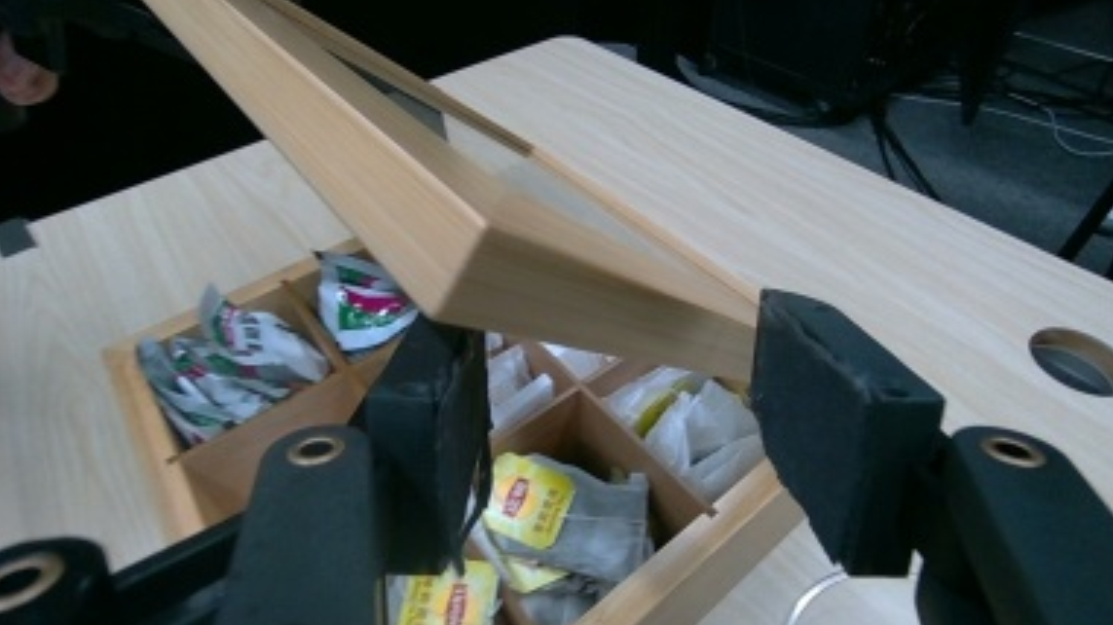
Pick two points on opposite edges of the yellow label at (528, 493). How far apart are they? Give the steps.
Physical size ≈ 2.7 cm
Endpoints: (512, 535), (540, 464)
Size in pixels = √((540 − 512)² + (535 − 464)²) = 76 px
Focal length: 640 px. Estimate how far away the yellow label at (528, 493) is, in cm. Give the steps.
Distance = focal length × physical size / size in pixels = 640 × 2.7 / 76 = 22.7 cm
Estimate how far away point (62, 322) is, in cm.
39.3
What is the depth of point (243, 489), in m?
0.26
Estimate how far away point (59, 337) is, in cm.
38.5
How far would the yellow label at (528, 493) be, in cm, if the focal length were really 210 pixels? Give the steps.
Distance = focal length × physical size / size in pixels = 210 × 2.7 / 76 = 7.5 cm
